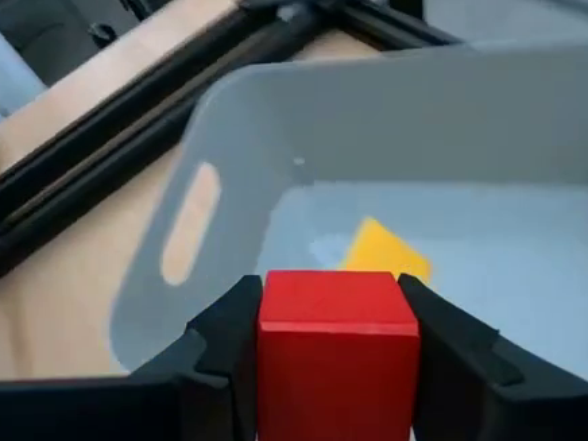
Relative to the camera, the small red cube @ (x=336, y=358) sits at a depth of 8.3 centimeters.
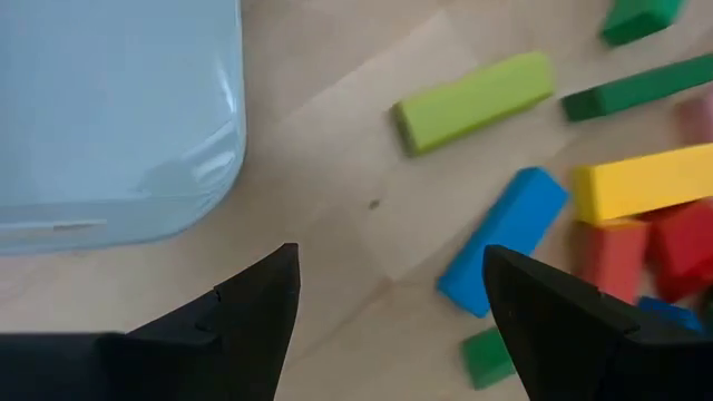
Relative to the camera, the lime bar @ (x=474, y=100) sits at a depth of 16.3 centimeters.
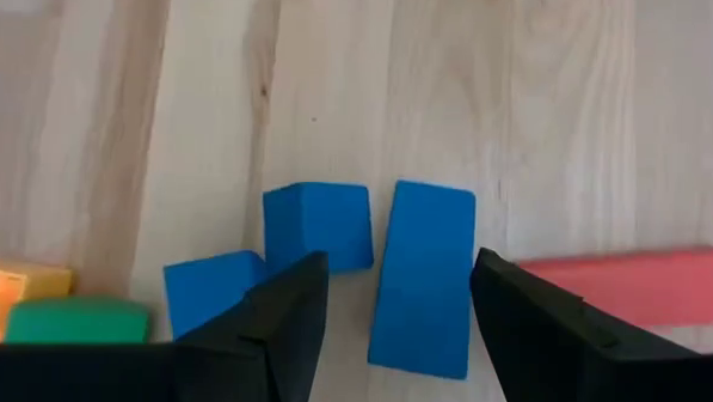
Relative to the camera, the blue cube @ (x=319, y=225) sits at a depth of 12.8 centimeters.
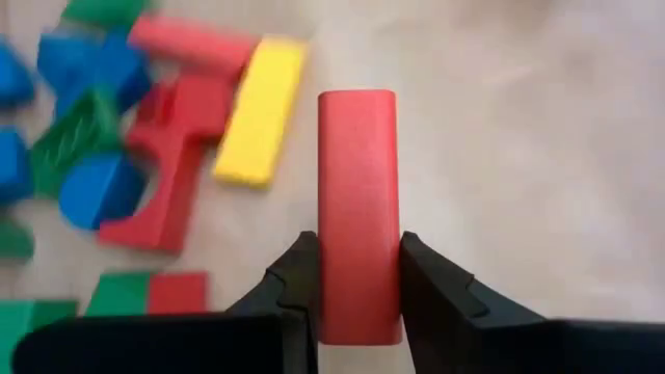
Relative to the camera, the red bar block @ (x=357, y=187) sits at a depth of 9.4 centimeters.
